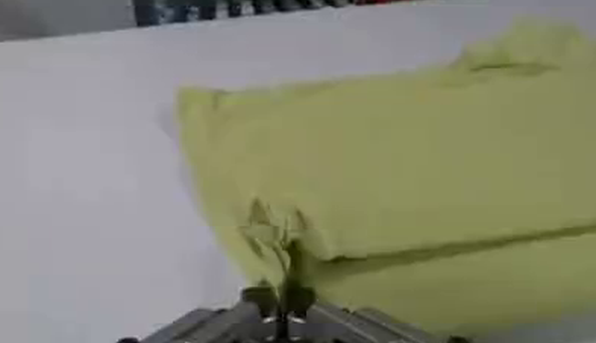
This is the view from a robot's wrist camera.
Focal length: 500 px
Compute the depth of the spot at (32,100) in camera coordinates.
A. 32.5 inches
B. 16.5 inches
B. 16.5 inches
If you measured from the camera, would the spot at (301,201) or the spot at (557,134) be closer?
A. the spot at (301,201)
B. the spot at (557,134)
A. the spot at (301,201)
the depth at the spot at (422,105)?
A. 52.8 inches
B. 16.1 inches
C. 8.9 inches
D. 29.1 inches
B. 16.1 inches
